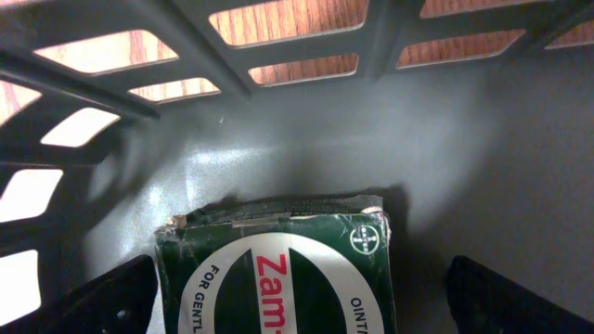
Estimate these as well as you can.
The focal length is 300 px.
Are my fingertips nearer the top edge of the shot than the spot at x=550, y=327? Yes
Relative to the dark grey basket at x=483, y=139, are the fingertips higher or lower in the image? Lower
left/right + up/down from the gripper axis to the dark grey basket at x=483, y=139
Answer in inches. Right: 2.3 in; up: 1.5 in
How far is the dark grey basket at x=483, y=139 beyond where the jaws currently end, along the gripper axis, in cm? 1.7 cm
